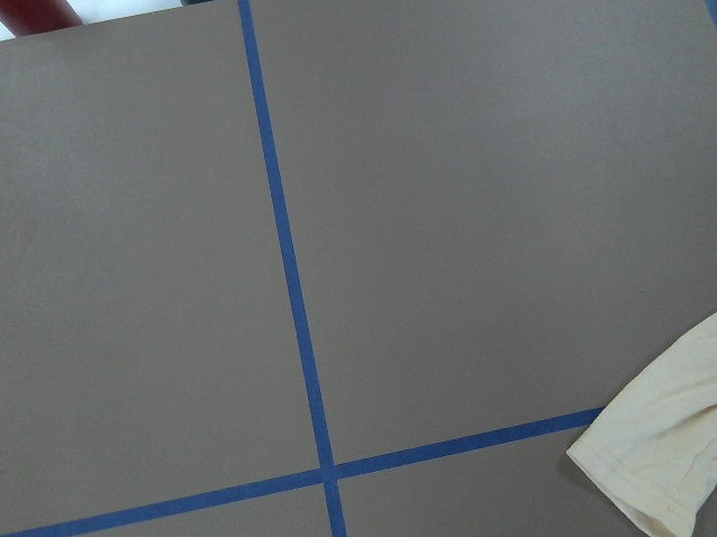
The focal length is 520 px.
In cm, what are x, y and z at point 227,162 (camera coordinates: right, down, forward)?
(-10.6, -8.6, 42.5)

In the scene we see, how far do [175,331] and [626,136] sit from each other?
391 millimetres

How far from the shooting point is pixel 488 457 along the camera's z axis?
37.3cm

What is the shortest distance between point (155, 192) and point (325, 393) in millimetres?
209

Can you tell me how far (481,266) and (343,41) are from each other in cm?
22.6

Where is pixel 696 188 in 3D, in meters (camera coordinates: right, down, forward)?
(0.270, -0.064, 0.417)

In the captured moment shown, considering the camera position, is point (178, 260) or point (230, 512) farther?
point (178, 260)

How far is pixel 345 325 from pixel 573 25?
0.32m

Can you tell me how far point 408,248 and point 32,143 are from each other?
321mm

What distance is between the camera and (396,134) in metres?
0.43

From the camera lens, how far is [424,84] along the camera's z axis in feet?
1.44

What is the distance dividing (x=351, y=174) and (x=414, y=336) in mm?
139

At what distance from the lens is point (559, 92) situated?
436 mm

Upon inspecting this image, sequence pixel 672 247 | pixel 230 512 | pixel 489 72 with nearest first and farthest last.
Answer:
pixel 230 512, pixel 672 247, pixel 489 72

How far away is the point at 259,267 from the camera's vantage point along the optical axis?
405mm

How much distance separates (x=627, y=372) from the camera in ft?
1.26

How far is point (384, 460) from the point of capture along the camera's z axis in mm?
373

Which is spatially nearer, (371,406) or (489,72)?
(371,406)

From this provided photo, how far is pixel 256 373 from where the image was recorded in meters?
0.39

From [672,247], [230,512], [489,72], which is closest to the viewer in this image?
[230,512]

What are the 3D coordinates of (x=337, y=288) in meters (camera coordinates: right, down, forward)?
(-0.016, 0.015, 0.401)

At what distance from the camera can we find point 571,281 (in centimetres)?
40.1

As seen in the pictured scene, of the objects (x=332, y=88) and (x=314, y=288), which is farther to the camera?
(x=332, y=88)
